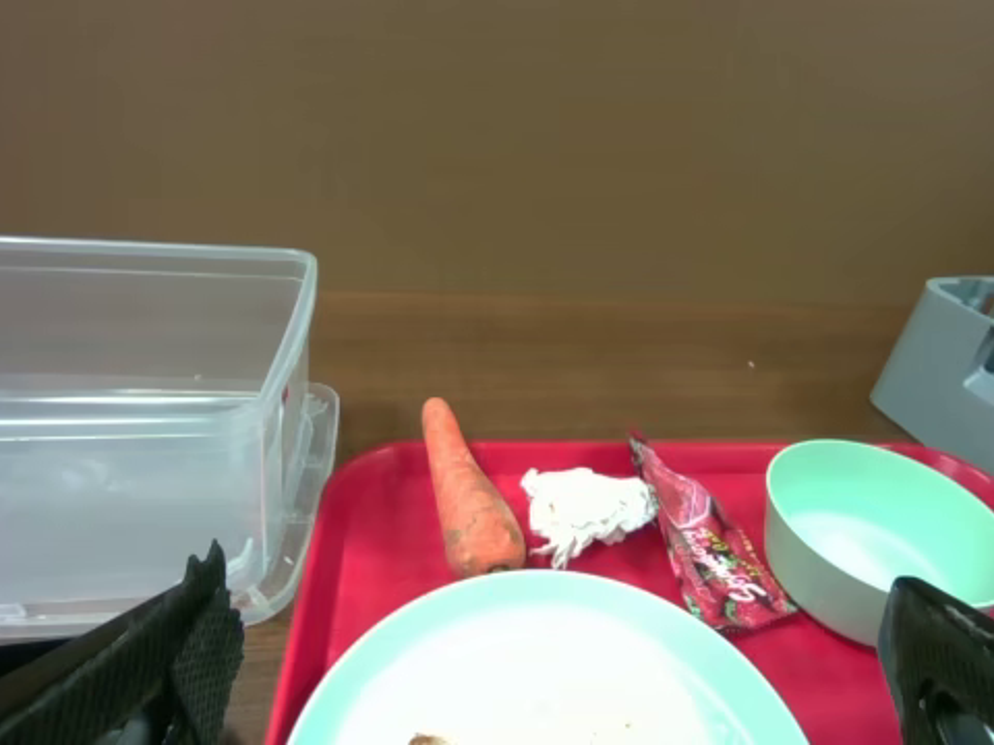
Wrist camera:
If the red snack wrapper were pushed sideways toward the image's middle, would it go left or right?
Left.
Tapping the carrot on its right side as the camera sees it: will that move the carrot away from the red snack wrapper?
Yes.
